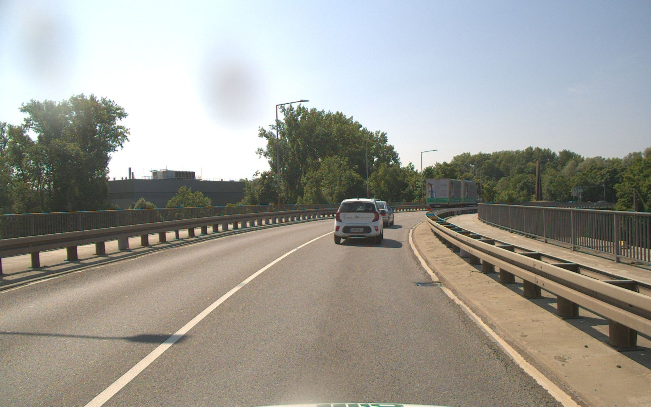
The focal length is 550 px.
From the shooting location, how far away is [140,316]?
710 cm

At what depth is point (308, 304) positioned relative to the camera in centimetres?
800

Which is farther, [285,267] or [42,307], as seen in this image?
[285,267]

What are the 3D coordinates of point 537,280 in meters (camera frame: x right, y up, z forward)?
(2.57, -0.96, 6.82)

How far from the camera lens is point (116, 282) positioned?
10218 millimetres

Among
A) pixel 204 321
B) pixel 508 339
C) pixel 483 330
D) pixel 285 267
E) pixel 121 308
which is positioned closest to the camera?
pixel 508 339

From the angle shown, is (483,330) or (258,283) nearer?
(483,330)

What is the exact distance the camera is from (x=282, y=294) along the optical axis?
880 cm

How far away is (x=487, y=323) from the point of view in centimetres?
669

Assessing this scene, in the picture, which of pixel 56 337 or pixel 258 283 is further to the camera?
pixel 258 283

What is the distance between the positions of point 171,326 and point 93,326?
903 millimetres

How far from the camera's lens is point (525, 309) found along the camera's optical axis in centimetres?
715

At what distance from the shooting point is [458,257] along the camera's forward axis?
521 inches

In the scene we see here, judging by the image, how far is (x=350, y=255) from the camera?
1474cm

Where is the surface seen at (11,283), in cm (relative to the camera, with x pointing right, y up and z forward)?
(-554, -138, 947)

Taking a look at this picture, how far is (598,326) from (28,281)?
356 inches

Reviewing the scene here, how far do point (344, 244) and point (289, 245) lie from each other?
6.16ft

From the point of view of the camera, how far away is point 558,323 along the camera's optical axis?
6245 millimetres

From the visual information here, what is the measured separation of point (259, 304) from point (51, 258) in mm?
7847

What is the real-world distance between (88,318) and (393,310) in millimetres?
3996

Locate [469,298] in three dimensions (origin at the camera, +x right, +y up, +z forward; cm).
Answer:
(211, -143, 832)

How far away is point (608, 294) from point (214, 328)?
4224 mm

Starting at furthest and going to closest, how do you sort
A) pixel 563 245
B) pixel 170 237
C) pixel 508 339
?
pixel 170 237, pixel 563 245, pixel 508 339
